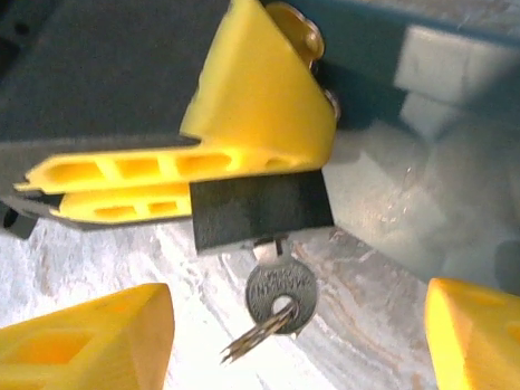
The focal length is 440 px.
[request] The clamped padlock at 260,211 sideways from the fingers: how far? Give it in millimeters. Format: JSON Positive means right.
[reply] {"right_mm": -8}
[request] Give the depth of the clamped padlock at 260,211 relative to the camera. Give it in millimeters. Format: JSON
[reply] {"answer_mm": 93}
